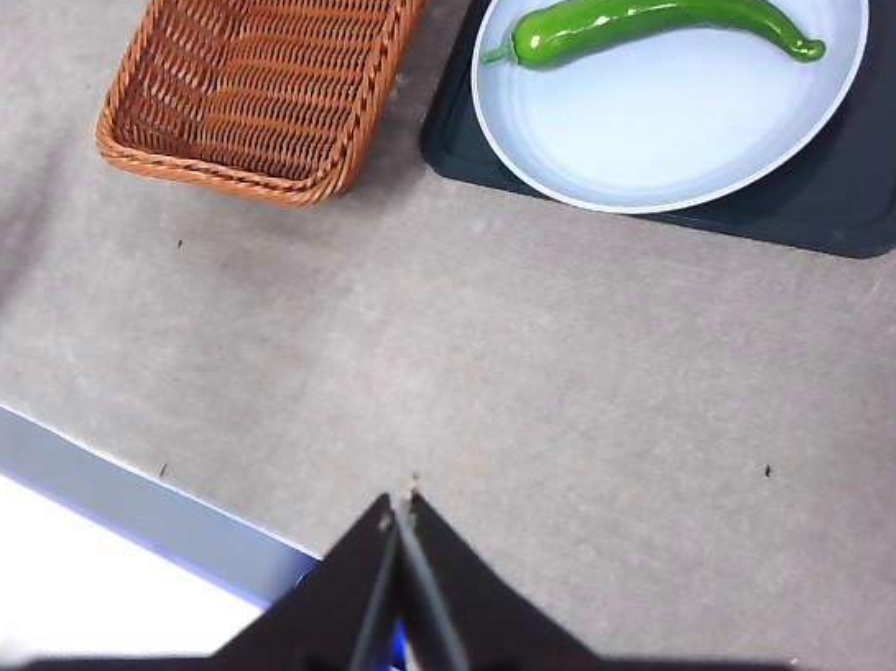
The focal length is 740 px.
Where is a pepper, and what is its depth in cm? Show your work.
Position in the image: (568, 30)
Opposite edges: (516, 26), (789, 19)
Apparent size = √((789 - 516)² + (26 - 19)²) = 273 px
Physical size ≈ 14.1 cm
Distance = focal length × physical size / apparent size = 740 × 14.1 / 273 = 38.2 cm
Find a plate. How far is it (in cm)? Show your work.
Position in the image: (658, 124)
Opposite edges: (474, 95), (844, 95)
Apparent size = 844 - 474 = 370 px
Physical size ≈ 18.8 cm
Distance = focal length × physical size / apparent size = 740 × 18.8 / 370 = 37.6 cm
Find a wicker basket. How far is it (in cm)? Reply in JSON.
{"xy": [249, 91], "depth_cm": 52.1}
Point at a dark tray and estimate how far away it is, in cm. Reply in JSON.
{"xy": [840, 198], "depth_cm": 37.2}
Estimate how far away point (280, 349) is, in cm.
47.1
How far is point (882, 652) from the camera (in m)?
0.32
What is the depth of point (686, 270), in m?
0.39
